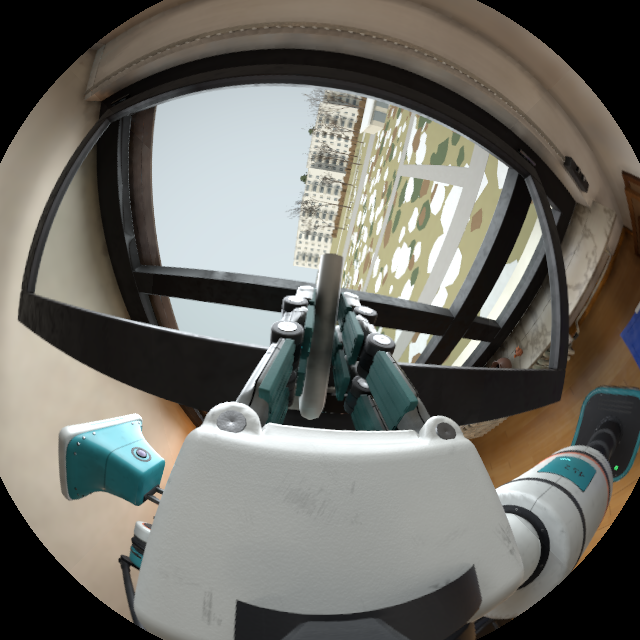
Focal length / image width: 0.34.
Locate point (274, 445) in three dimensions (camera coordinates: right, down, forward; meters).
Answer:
(-0.010, 0.028, 0.042)

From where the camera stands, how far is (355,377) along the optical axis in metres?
0.115

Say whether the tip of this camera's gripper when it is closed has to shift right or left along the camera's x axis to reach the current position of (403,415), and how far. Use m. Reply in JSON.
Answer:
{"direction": "right", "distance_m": 0.027}

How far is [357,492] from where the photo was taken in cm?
3.4

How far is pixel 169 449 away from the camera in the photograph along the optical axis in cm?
108.7

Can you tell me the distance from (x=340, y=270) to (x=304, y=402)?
0.099 m

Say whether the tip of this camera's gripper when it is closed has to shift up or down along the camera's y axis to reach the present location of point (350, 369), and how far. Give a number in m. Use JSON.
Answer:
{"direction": "down", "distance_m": 0.022}

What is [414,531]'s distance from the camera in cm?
2.5

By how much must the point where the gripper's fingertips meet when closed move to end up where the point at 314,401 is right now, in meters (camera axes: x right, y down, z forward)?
(-0.007, 0.049, -0.005)

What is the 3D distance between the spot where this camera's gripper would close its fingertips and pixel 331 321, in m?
0.008

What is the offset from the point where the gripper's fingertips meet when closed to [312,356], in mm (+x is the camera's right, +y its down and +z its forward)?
(-8, 18, -2)

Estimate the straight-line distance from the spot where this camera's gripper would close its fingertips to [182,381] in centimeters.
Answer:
15.9

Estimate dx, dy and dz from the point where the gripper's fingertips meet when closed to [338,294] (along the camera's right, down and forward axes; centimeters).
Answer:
(1.1, -2.6, 0.5)

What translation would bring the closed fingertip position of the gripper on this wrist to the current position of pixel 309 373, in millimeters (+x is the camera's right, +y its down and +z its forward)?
(-10, 30, -2)

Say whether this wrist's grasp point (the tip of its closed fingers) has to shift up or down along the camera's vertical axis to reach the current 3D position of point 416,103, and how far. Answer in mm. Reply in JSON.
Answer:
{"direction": "up", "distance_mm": 469}

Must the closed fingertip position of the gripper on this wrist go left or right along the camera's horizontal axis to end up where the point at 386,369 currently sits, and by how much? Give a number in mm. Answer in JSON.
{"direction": "right", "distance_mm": 24}

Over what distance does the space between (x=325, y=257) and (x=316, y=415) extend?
0.117 m

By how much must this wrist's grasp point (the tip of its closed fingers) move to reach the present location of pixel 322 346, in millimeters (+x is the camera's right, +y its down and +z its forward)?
(-1, 10, -3)

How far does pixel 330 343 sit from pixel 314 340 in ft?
0.037

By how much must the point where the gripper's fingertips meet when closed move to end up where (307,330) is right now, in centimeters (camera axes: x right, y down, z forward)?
(-0.9, -0.3, -4.8)
